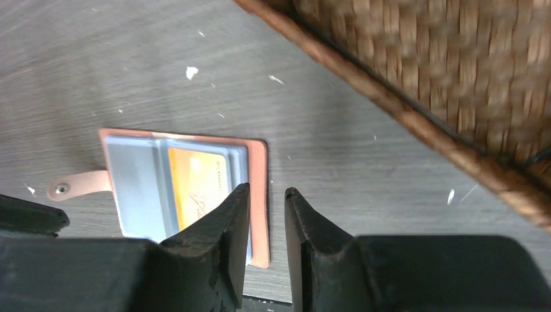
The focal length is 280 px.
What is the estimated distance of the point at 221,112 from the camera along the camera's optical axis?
0.200 meters

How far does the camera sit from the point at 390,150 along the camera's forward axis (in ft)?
0.540

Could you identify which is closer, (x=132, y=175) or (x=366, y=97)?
(x=366, y=97)

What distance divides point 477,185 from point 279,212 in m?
0.122

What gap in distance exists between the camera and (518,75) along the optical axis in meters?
0.132

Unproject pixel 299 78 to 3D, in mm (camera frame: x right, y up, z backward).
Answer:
(17, 50, -172)

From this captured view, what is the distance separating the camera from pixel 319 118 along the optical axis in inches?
6.89

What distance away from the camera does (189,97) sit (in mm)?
206

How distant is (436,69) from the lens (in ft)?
0.472

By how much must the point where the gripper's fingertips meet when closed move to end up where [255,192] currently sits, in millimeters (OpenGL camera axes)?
(-9, -5, -54)

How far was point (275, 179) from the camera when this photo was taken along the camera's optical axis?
199 mm

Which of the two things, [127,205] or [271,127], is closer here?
[271,127]

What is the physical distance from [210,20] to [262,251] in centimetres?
16.8

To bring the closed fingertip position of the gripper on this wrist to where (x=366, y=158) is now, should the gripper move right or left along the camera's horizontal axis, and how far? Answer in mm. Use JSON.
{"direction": "right", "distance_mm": 60}

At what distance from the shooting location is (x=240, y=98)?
0.191 meters

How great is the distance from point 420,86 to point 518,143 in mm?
55

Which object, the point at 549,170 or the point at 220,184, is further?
the point at 220,184

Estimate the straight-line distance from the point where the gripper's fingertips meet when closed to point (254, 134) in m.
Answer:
0.058

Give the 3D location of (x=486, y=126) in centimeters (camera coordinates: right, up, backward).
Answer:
(11.1, 1.7, -14.3)

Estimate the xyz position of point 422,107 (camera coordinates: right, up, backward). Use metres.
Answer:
(0.081, 0.028, -0.152)

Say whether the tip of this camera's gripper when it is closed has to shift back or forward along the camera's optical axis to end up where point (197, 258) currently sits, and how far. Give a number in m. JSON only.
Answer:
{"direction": "back", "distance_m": 0.101}

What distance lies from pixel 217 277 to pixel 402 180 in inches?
5.36

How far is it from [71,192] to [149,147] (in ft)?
0.351

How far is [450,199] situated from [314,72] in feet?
0.354

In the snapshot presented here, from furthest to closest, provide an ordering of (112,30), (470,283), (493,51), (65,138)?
(65,138) > (112,30) > (493,51) > (470,283)

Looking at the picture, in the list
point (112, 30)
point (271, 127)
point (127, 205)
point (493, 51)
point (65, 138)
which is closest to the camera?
point (493, 51)

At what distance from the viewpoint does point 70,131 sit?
10.59 inches
